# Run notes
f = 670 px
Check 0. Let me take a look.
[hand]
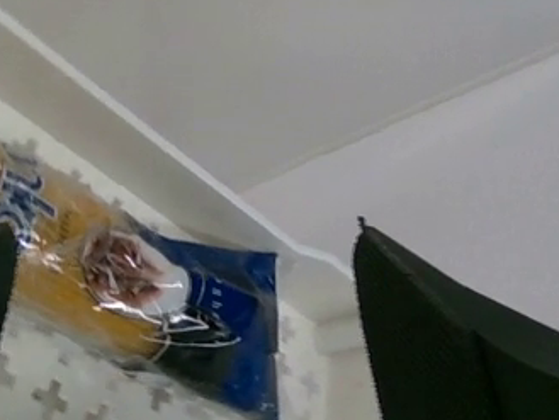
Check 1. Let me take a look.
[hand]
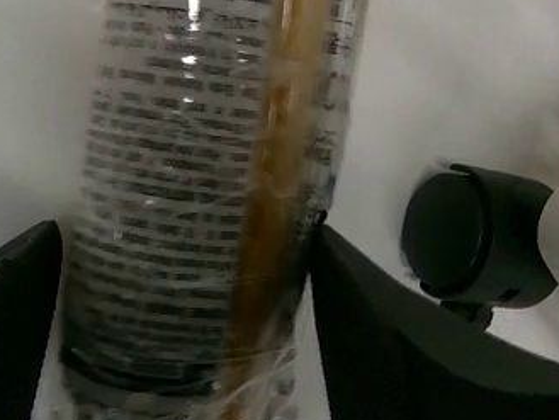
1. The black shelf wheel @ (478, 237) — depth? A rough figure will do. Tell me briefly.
Roughly 164 millimeters.
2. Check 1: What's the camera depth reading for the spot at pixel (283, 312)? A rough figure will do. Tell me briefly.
The camera is 130 millimeters from the spot at pixel (283, 312).
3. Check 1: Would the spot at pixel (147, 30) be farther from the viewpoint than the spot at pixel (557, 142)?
no
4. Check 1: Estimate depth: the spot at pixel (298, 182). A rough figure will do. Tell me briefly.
That's 123 millimeters.
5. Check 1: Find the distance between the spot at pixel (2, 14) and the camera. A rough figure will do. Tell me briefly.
Looks like 131 millimeters.
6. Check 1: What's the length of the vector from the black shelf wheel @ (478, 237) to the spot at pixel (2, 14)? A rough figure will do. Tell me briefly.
Somewhere around 119 millimeters.
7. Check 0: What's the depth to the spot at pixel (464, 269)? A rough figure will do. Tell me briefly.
I'd estimate 519 millimeters.
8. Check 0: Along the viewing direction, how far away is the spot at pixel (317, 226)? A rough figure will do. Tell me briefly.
I'd estimate 614 millimeters.
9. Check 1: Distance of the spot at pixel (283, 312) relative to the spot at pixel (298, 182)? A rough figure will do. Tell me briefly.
roughly 25 millimeters
